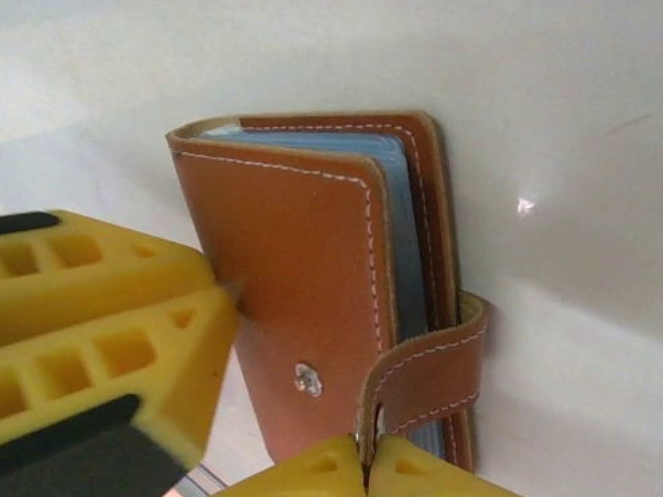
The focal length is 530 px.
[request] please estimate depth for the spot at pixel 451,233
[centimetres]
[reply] 11
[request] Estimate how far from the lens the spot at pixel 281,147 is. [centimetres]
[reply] 10
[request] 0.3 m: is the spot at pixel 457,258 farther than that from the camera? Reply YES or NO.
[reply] NO
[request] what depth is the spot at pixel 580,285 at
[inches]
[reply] 4
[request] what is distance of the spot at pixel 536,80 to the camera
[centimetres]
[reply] 9
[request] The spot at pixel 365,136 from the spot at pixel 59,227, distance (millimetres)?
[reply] 76
